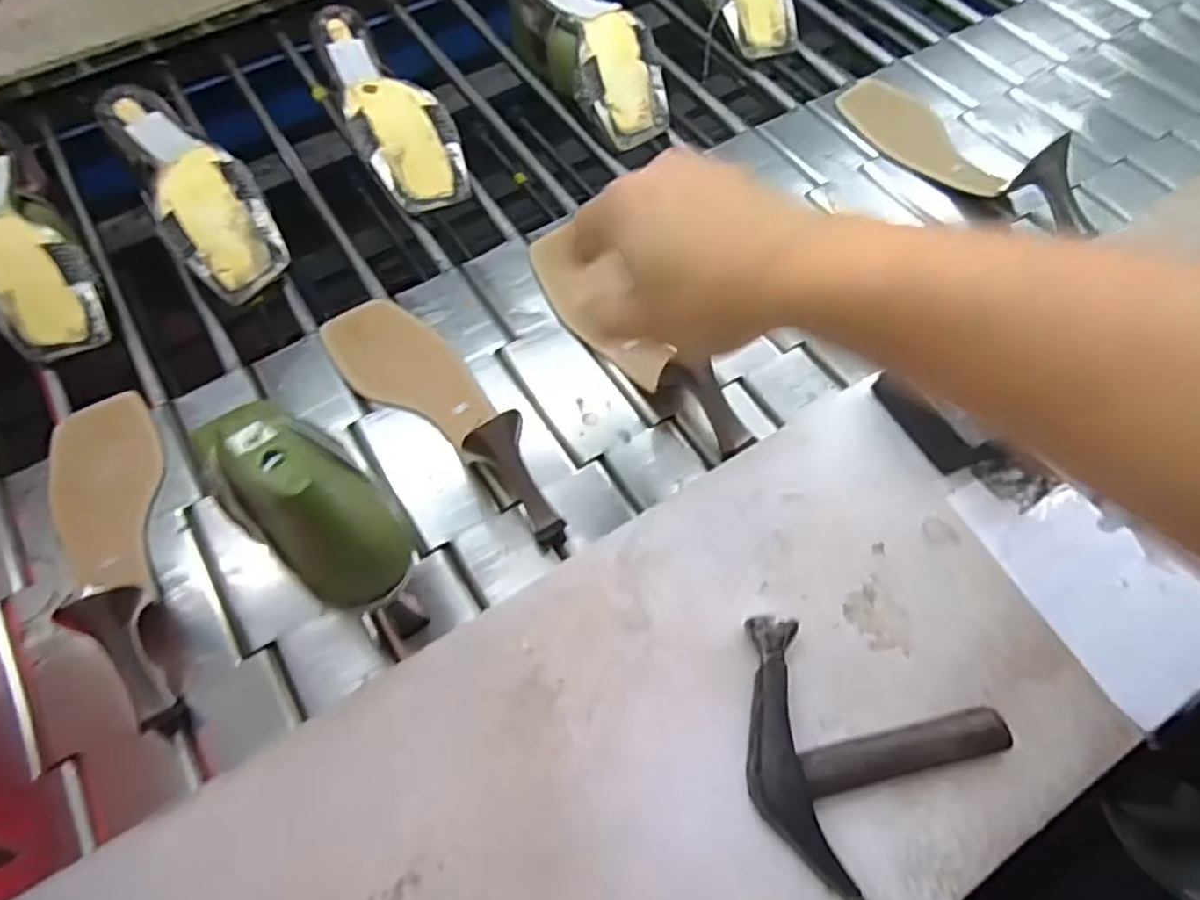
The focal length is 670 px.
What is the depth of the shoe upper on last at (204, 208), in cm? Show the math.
Endpoints: (122, 85), (252, 301)
Real size ≈ 21.3 cm
Apparent size = √((252 − 122)² + (301 − 85)²) = 252 px
Distance from the camera = focal length × real size / apparent size = 670 × 21.3 / 252 = 56.6 cm
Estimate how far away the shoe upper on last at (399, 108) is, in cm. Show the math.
Endpoints: (315, 14), (459, 204)
Real size ≈ 21.6 cm
Apparent size = √((459 − 315)² + (204 − 14)²) = 238 px
Distance from the camera = focal length × real size / apparent size = 670 × 21.6 / 238 = 60.8 cm
